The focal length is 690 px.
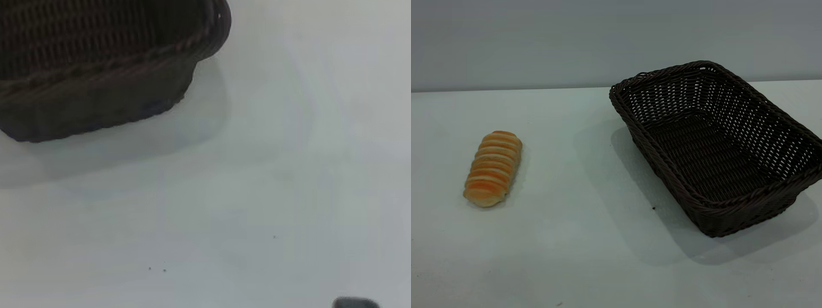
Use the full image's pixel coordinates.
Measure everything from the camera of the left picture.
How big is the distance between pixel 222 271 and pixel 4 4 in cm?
27.6

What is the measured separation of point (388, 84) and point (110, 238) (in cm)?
24.8

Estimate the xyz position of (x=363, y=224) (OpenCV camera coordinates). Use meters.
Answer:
(0.109, 0.049, 0.477)

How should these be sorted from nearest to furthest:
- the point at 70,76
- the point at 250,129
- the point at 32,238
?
the point at 70,76 → the point at 32,238 → the point at 250,129

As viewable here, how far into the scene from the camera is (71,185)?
48.5 cm

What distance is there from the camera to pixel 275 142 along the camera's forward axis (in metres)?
0.510

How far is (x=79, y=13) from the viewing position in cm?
55.3

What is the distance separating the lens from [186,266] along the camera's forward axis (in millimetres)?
455

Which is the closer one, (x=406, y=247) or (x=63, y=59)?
(x=406, y=247)

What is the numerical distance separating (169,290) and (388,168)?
0.602 ft

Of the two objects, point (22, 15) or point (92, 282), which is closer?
point (92, 282)

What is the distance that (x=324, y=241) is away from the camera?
1.535ft

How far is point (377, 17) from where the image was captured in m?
0.580

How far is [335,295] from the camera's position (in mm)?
448

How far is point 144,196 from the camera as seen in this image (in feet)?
1.581

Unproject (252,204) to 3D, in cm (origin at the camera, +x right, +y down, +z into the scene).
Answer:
(3.3, 3.5, 48.2)

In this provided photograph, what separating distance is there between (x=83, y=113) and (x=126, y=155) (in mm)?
52
